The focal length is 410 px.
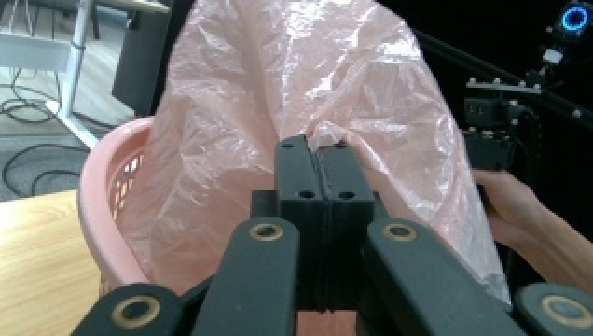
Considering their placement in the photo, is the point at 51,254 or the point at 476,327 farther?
the point at 51,254

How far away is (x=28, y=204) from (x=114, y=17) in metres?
3.88

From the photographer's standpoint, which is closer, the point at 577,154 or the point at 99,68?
the point at 577,154

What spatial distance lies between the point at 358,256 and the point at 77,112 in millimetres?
2386

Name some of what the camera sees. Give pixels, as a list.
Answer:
- film (289,66)

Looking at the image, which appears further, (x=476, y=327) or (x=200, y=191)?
(x=200, y=191)

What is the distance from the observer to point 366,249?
0.08 metres

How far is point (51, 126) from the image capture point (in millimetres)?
1923

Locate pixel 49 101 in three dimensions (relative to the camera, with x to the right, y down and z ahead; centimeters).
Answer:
(-130.6, -35.0, 209.2)

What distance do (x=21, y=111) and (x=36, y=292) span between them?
6.223 ft

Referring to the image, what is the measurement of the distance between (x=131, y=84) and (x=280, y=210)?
88.94 inches

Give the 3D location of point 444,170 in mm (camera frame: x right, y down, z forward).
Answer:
(49, 1, 135)

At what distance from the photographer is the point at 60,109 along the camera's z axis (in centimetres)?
198.9

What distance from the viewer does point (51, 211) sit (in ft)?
1.73

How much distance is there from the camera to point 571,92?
1.09 metres

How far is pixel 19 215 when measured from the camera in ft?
1.63

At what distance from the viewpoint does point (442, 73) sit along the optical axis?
48.26 inches

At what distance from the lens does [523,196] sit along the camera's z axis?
1.365 ft
